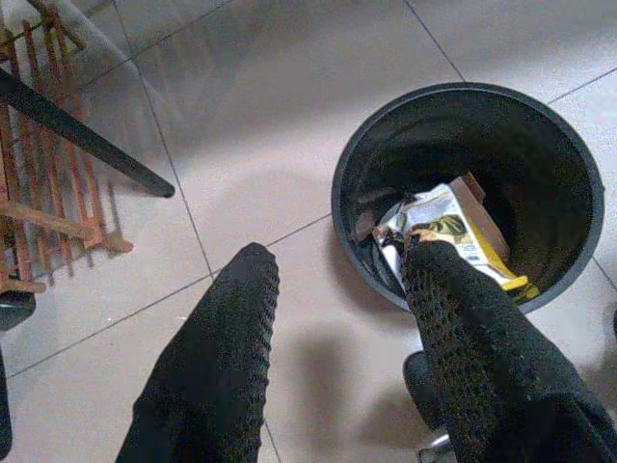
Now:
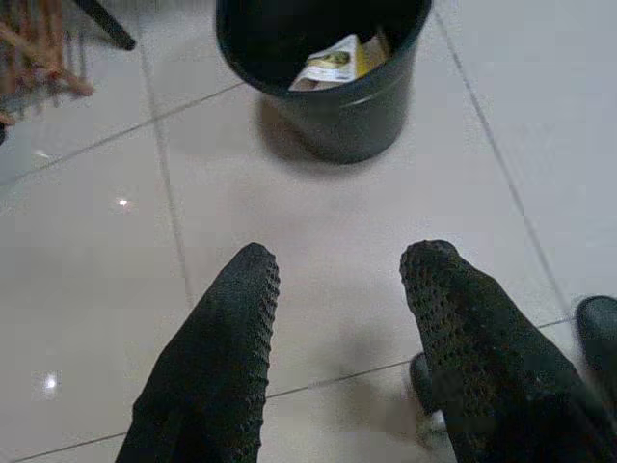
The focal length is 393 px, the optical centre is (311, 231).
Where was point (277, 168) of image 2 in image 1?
[368, 327]
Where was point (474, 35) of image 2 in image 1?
hidden
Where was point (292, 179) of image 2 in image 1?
[389, 340]
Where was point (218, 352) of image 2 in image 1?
on the gripper
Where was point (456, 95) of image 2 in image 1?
hidden
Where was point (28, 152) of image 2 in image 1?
[63, 322]
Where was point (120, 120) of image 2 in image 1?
[169, 278]
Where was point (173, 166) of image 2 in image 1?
hidden
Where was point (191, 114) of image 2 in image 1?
hidden
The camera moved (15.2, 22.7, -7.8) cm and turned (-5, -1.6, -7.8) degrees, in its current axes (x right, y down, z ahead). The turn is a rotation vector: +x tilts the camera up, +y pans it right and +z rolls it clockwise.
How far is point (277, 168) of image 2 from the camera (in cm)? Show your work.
Match in image 1: (368, 327)
Lens distortion: small
Corrected for the turn = (368, 327) rotated by (5, 1.6, 7.8) degrees = (367, 299)
Shift in y = 299 - 168 = 131 px
Pixels from centre = 299 - 231 = 68 px
Depth = (focal length × move down - pixels from centre × move ahead) / shift = (393 × 22.7 - 68 × (-7.8)) / 131 = (8921.1 - (-530.4)) / 131 = 9451.5 / 131 = 72.1 cm
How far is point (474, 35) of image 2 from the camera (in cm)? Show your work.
Match in image 1: hidden, so can't triangulate
Depth ≈ 67.6 cm
